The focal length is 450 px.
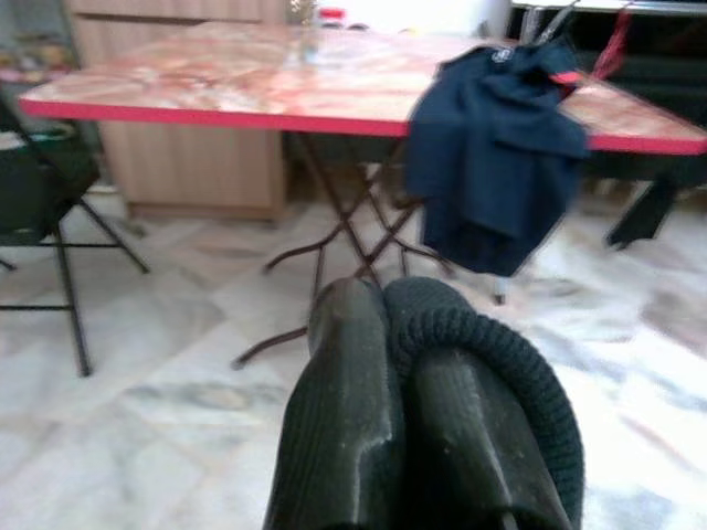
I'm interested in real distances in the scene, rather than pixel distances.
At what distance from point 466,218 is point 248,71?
1.352ft

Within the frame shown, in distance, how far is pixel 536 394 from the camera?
0.211ft

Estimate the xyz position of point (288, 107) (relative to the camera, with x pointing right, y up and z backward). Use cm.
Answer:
(-8.6, 19.7, -55.5)

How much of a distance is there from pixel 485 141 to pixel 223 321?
0.881 metres

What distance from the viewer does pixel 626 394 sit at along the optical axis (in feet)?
3.621

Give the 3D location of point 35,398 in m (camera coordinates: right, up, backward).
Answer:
(-0.694, -0.287, -0.954)

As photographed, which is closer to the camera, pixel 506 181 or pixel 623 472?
pixel 506 181

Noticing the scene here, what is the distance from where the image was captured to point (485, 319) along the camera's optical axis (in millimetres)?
68

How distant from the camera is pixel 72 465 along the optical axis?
0.850 m

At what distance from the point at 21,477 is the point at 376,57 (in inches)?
40.62

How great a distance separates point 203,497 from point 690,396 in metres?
1.159

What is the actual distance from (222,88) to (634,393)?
1.154 metres

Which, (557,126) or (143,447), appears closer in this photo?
(557,126)

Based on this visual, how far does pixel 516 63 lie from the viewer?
599mm

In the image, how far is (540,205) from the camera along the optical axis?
539mm

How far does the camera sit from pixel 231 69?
694 millimetres

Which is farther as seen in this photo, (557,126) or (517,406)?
(557,126)

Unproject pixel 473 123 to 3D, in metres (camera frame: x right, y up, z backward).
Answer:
(0.135, 0.166, -0.521)

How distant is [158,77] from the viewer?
0.631 meters

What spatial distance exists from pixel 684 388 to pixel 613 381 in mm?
179

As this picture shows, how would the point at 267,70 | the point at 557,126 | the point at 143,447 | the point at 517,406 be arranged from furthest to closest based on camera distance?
the point at 143,447 > the point at 267,70 > the point at 557,126 > the point at 517,406

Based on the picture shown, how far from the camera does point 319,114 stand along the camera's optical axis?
542mm

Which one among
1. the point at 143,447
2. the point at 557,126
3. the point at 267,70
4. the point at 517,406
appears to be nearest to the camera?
the point at 517,406
